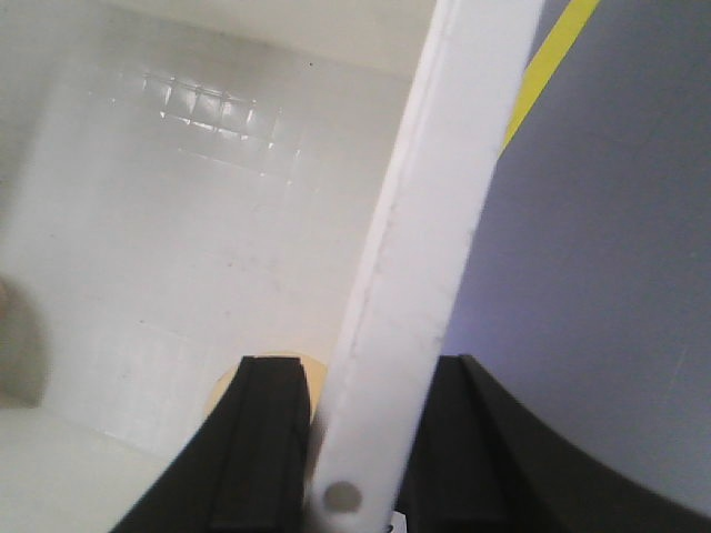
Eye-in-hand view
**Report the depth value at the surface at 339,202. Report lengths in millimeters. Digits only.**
314

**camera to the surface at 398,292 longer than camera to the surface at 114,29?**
No.

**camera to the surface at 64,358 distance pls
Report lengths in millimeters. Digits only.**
338

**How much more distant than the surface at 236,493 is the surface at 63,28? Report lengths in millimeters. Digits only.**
271

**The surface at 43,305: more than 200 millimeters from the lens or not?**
Yes.

